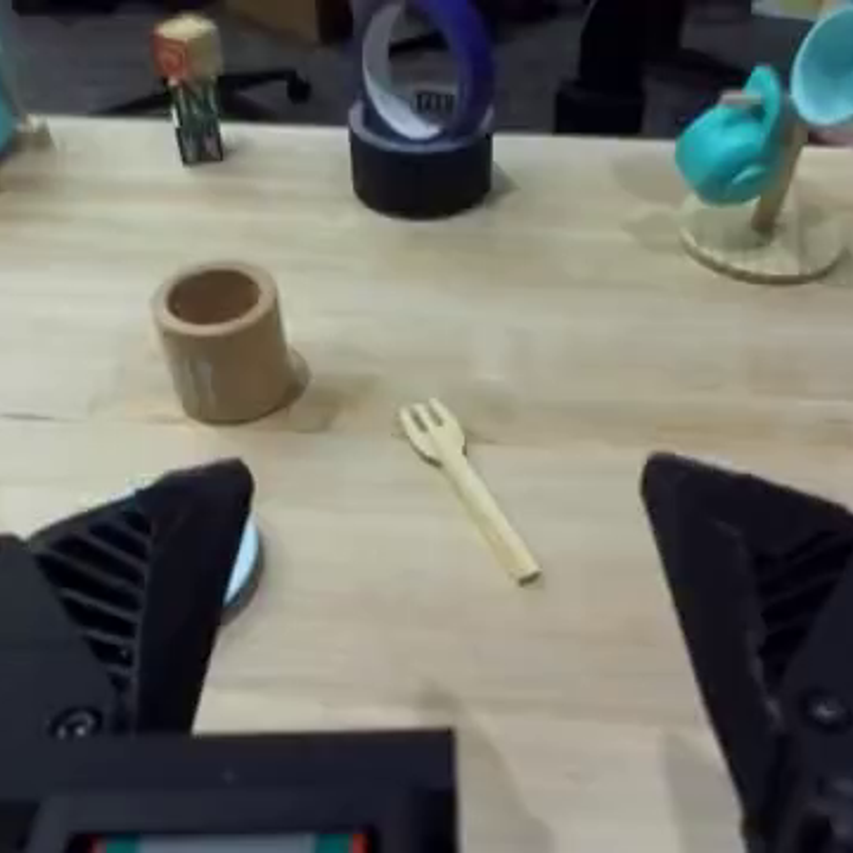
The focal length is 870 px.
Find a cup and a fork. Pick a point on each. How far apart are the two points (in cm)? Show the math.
Cup: pixel (223, 340), depth ≈ 38.9 cm
Fork: pixel (467, 484), depth ≈ 39.3 cm
Difference in the image plane ≈ 12.7 cm
Depth difference = 39.3 − 38.9 = 0.4 cm
Straight-line distance = √(difference in the image plane² + depth difference²) = √(12.7² + 0.4²) = 12.7 cm
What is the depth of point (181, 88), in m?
0.562
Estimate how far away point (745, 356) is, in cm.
46.4
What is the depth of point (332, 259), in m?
0.526
